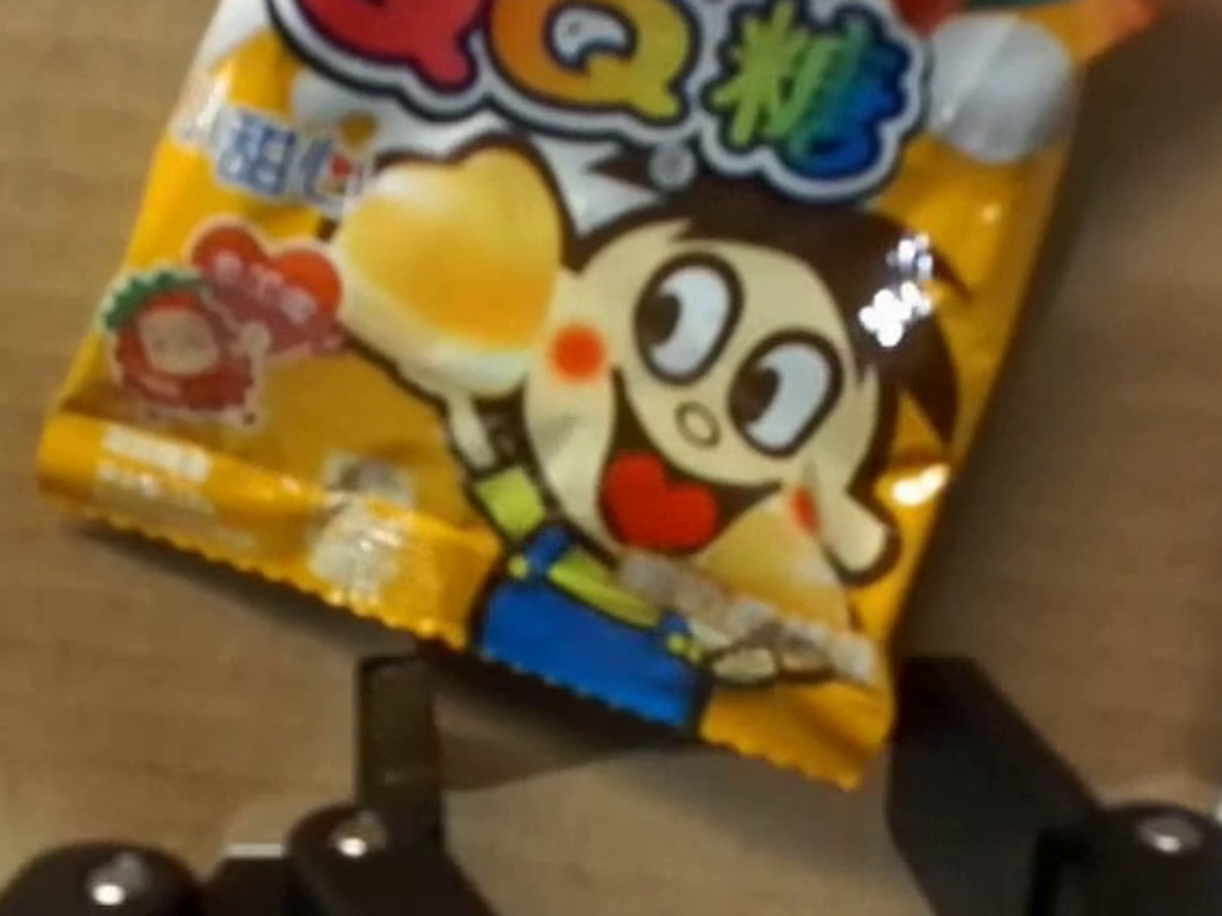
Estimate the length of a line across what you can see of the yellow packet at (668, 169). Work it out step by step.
Physical size: about 8.0 cm
Opposite edges: (218, 6), (1021, 298)
Size in the image = sqrt((1021 - 218)^2 + (298 - 6)^2) = 854 px
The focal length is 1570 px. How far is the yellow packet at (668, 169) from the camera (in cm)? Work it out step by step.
Depth = focal length * physical size / size in the image = 1570 * 8.0 / 854 = 14.7 cm
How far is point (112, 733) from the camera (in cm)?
18.1
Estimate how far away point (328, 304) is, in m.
0.152
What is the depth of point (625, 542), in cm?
15.3
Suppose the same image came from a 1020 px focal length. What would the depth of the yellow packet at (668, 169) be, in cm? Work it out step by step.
Depth = focal length * physical size / size in the image = 1020 * 8.0 / 854 = 9.6 cm
